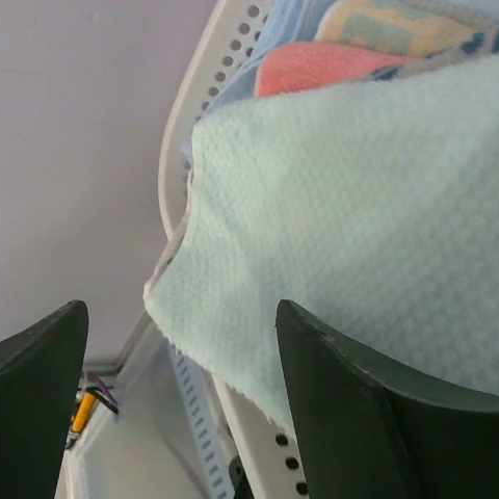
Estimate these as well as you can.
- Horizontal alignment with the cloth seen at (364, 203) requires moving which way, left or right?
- right
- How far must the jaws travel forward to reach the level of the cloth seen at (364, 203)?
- about 2.0 cm
